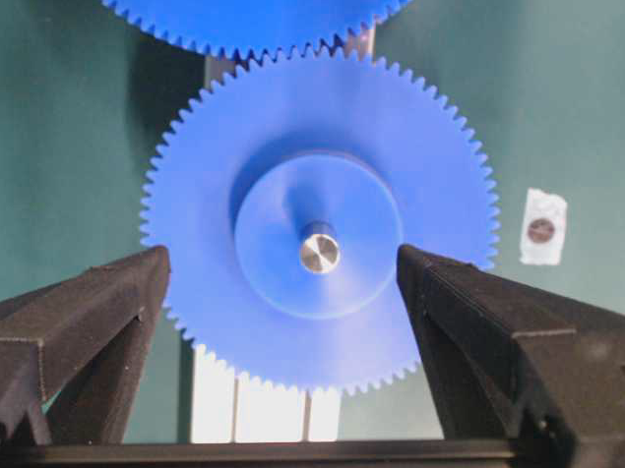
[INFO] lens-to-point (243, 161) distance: 0.21 m
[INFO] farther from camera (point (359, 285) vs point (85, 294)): point (359, 285)
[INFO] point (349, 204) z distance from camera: 0.21 m
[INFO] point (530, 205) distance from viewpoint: 0.27 m
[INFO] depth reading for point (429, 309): 0.14 m
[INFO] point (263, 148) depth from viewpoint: 0.21 m
